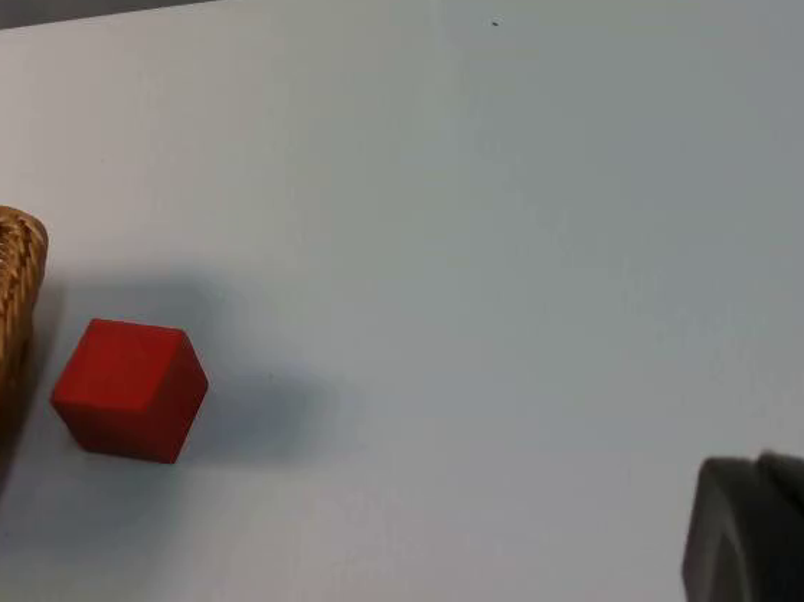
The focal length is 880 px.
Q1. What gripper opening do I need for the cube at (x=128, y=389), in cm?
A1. roughly 6.8 cm

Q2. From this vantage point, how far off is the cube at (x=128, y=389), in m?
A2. roughly 0.408 m

